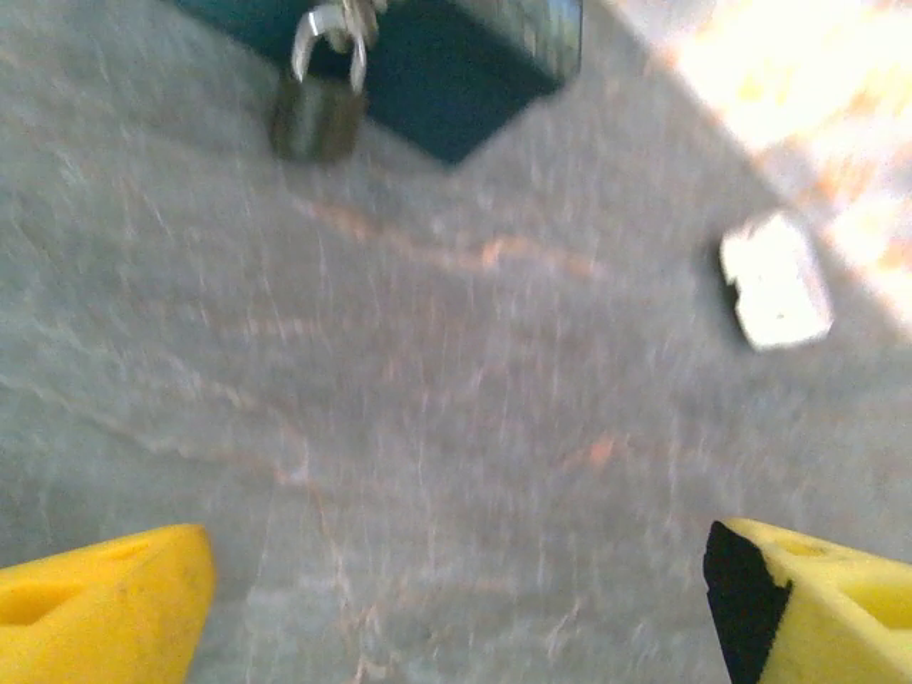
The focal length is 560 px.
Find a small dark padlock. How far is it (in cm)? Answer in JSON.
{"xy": [318, 114], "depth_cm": 20.6}
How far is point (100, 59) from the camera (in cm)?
18.5
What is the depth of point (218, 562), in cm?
16.8
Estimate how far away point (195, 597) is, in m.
0.090
